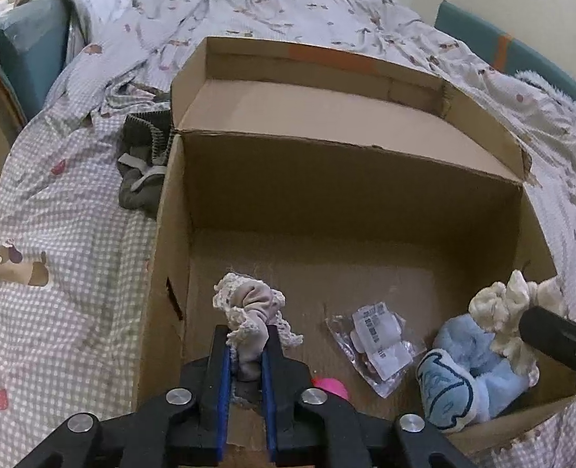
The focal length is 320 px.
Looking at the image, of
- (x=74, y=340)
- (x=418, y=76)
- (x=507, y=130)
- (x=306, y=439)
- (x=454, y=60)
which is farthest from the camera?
(x=454, y=60)

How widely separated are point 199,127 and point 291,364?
0.477 ft

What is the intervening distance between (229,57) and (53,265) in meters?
0.273

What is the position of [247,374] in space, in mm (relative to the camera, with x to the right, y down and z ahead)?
(-13, 48, 103)

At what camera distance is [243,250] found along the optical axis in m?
0.259

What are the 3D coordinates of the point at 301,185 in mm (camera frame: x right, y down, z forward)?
(9, -34, 222)

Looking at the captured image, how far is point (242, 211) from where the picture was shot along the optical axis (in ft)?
0.797

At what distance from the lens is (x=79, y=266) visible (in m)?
0.236

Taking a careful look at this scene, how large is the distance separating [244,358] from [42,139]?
15.65 inches

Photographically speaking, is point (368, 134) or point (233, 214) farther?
point (233, 214)

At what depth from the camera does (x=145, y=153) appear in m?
0.338

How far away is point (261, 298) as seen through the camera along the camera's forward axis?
13.0 centimetres

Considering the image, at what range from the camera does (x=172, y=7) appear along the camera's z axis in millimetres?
719

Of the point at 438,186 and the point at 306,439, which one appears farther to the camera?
the point at 438,186

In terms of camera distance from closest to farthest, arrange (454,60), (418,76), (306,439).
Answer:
(306,439)
(418,76)
(454,60)

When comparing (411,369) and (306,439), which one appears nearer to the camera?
(306,439)

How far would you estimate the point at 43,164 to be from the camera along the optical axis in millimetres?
291

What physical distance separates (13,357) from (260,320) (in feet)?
0.745

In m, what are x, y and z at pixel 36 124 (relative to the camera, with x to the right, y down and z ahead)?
(-0.335, -0.158, 0.319)

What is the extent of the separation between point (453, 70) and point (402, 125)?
0.783 meters

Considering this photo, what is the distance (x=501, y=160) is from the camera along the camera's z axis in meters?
0.255

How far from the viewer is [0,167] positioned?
0.556 m

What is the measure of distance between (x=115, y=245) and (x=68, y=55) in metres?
0.457
